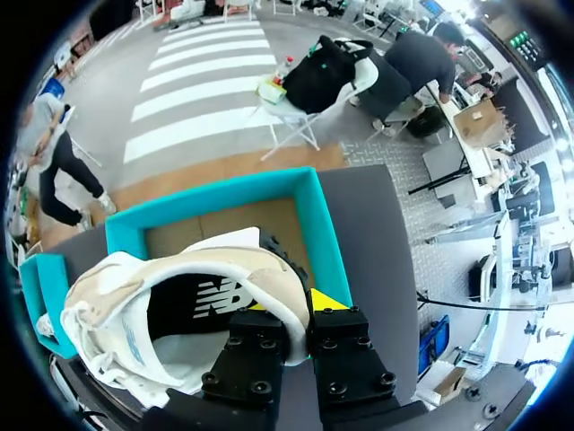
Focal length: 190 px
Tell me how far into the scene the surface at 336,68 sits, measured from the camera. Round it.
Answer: 0.69 m
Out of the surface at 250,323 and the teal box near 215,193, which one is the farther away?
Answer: the teal box near 215,193
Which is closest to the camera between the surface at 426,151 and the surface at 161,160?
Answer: the surface at 161,160
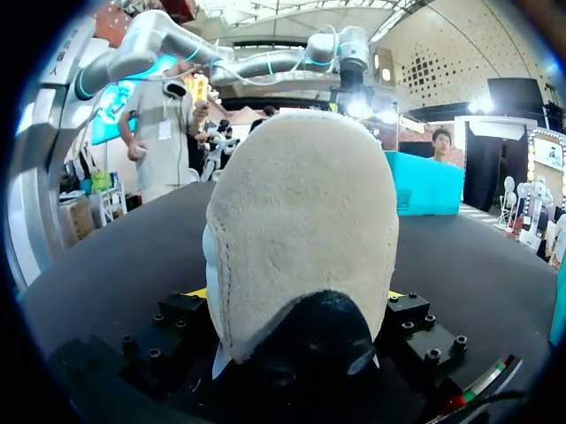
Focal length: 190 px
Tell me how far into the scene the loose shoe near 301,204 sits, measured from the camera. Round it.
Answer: 0.05 m
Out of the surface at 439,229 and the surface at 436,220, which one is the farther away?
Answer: the surface at 436,220
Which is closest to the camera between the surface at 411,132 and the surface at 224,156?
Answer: the surface at 224,156
